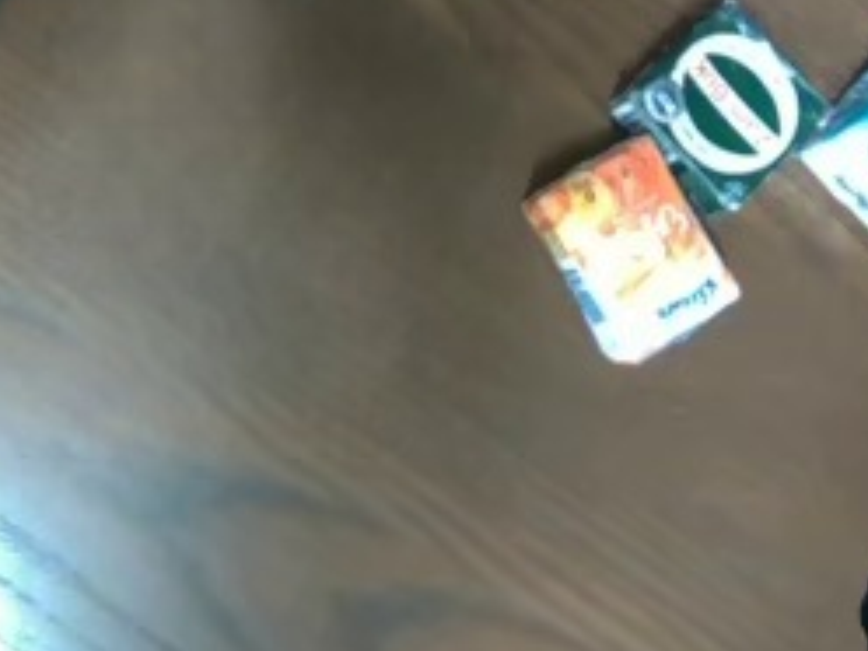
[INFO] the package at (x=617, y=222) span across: 5.5 cm.
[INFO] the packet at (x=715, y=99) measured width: 6.1 cm.
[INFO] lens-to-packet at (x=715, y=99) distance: 44.9 cm.
